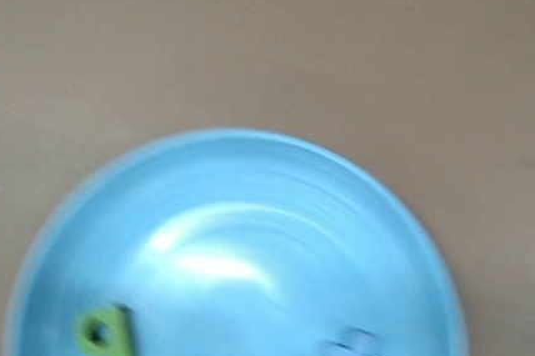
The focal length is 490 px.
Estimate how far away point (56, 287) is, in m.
0.225
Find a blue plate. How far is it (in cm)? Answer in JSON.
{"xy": [259, 259], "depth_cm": 23.3}
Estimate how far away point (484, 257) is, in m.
0.233
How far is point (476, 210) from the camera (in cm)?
23.4
